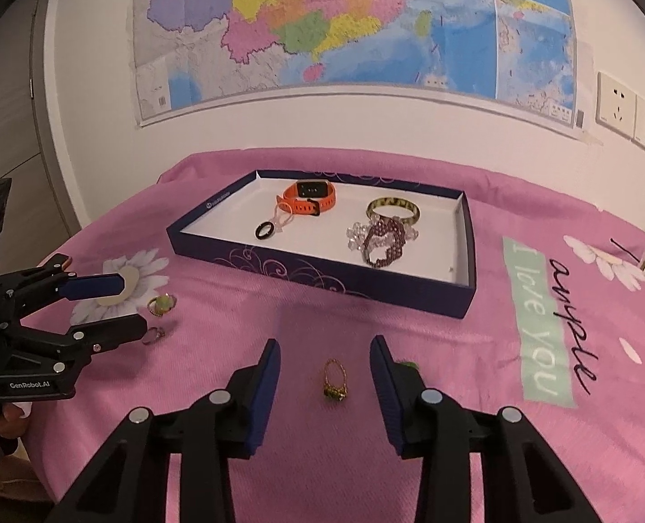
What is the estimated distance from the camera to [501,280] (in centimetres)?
21.6

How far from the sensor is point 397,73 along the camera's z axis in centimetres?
32.5

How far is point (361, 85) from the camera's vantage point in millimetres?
356

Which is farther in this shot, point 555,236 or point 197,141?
point 197,141

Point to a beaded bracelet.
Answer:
[383, 239]

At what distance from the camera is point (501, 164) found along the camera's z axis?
335mm

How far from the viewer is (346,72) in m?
0.35

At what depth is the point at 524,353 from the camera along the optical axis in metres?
0.15

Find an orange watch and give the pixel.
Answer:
(308,198)

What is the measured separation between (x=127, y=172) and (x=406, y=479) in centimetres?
95.8

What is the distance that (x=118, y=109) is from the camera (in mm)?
550

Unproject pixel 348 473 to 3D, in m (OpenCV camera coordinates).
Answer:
(0.013, 0.105, 0.108)

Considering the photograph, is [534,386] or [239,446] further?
[534,386]

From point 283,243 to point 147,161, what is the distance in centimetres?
62.1

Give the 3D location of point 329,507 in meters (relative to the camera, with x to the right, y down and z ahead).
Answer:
(0.003, 0.117, 0.093)

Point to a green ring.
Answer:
(408, 364)

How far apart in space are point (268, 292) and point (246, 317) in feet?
0.10

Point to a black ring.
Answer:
[264,231]

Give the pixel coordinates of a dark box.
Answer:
[468, 255]

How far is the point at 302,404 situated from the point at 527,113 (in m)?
0.45

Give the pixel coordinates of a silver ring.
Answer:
(154, 336)

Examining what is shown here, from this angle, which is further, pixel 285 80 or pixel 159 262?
pixel 285 80

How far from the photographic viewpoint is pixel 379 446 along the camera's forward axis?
0.12 metres
